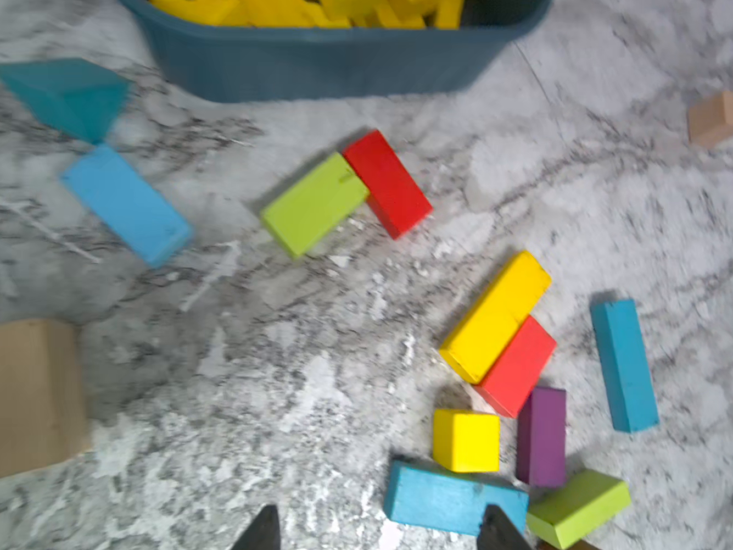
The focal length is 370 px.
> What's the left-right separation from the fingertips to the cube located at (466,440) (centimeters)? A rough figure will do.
5 cm right
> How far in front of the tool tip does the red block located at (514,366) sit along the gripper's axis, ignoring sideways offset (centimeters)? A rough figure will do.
roughly 13 cm
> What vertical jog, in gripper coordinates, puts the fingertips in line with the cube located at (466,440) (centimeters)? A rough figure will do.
6 cm down
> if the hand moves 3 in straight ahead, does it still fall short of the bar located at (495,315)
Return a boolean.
true
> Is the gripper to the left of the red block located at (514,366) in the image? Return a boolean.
true
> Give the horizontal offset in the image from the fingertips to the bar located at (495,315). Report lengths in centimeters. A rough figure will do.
8 cm right
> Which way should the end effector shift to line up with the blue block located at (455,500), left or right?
right
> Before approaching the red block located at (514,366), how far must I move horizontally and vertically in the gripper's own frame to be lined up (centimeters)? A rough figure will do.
9 cm right / 5 cm down
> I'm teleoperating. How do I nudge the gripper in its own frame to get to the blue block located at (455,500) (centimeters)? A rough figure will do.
5 cm right / 10 cm down / 8 cm forward
